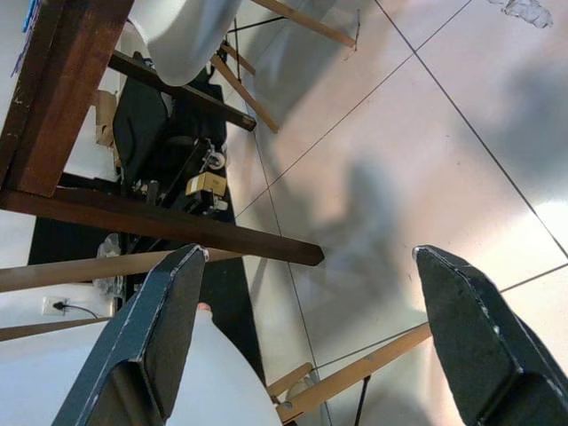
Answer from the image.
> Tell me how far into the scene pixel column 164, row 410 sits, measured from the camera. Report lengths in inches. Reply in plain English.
From the lens, pixel column 164, row 410 is about 3.1 in away.
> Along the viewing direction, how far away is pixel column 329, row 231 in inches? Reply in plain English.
Along the camera's viewing axis, pixel column 329, row 231 is 37.8 in out.
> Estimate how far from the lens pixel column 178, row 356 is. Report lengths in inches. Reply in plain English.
The estimated depth of pixel column 178, row 356 from the camera is 3.5 in.
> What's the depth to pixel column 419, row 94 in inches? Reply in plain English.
Relative to the camera, pixel column 419, row 94 sits at a depth of 33.3 in.
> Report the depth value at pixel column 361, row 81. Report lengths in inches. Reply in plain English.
The camera is separated from pixel column 361, row 81 by 39.2 in.
